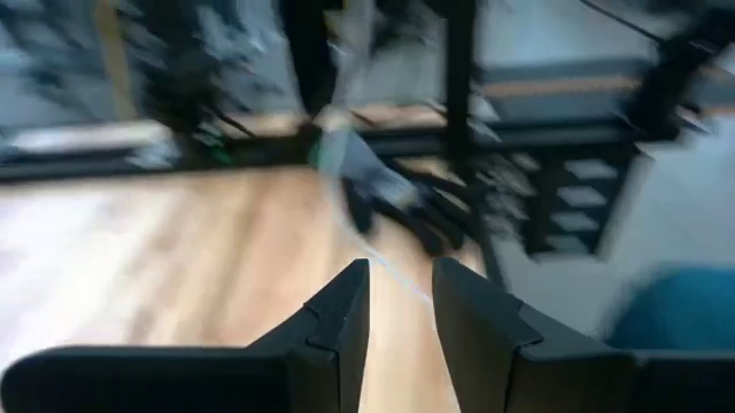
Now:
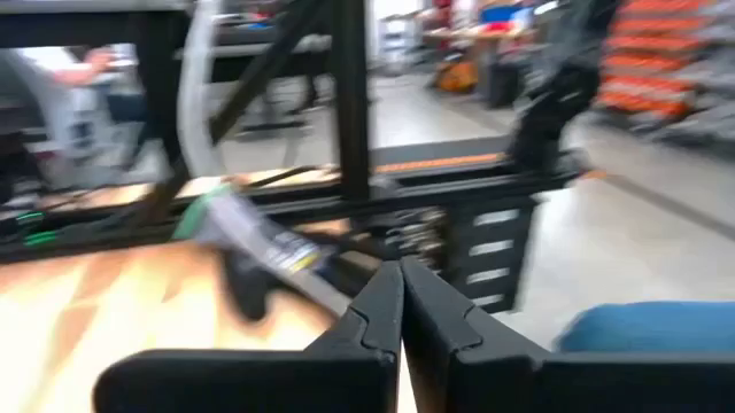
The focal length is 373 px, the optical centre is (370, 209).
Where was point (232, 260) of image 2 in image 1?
[350, 187]
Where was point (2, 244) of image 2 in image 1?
[200, 159]
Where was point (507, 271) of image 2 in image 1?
[595, 220]
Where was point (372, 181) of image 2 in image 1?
[470, 128]
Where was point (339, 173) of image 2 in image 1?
[444, 119]
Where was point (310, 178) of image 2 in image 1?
[418, 119]
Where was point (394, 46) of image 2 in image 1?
out of view
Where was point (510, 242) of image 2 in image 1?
[603, 194]
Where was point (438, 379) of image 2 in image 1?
on the gripper
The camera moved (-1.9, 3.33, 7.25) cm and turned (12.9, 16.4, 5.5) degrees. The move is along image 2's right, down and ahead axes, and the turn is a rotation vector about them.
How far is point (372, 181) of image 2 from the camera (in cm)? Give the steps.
Match in image 1: (470, 128)
Lens distortion: small
Without the rotation = (470, 128) rotated by (-12.9, -16.4, -5.5) degrees = (356, 211)
Parallax in y = 211 - 181 = 30 px
Pixels from centre = 211 - 209 = 2 px
Depth = (focal length * move down - pixels from centre * move ahead) / parallax = (373 * 3.33 - 2 * 7.25) / 30 = (1242.09 - 14.5) / 30 = 1227.59 / 30 = 40.9 cm
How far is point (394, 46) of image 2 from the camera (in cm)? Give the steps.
Match in image 1: out of view, so can't triangulate
Estimated depth ~ 486.7 cm
